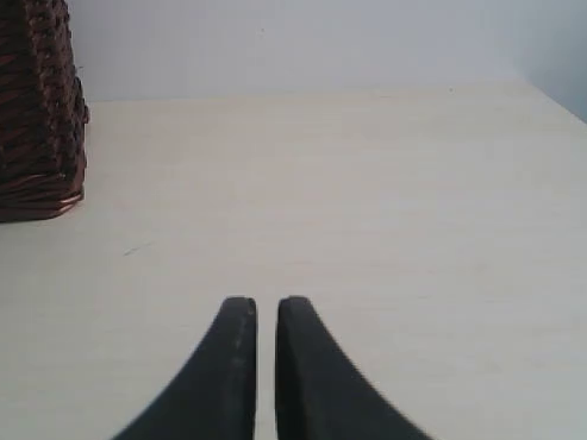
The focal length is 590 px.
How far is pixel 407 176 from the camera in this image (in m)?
0.542

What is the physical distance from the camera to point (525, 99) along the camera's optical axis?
2.288 feet

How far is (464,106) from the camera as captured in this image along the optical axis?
0.679m

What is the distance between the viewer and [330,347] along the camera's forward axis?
0.318 ft

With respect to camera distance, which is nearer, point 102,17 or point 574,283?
point 574,283

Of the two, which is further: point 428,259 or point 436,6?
point 436,6

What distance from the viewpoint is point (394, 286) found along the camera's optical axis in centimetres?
41.5

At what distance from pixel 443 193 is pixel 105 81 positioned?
0.400 meters

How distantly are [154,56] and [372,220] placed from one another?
0.335 metres

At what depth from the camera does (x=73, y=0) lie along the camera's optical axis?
601mm

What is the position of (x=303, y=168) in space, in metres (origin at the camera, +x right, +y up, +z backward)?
(0.009, 0.049, -0.551)

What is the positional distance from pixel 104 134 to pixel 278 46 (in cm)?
22.0

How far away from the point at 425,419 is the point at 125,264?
0.228 metres

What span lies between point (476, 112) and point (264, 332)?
0.415m

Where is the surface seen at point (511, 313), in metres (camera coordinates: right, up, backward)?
(0.141, -0.060, -0.397)

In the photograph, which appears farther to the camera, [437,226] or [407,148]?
[407,148]

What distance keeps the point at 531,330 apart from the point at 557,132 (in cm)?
31.6

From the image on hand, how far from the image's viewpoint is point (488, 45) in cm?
69.3

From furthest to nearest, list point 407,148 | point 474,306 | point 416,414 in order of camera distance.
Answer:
point 407,148 → point 474,306 → point 416,414

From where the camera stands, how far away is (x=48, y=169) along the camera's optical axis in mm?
469

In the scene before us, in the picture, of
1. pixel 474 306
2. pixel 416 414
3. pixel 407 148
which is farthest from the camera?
pixel 407 148

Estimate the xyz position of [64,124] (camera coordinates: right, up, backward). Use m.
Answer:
(-0.185, 0.078, -0.465)

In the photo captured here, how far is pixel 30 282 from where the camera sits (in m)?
0.408
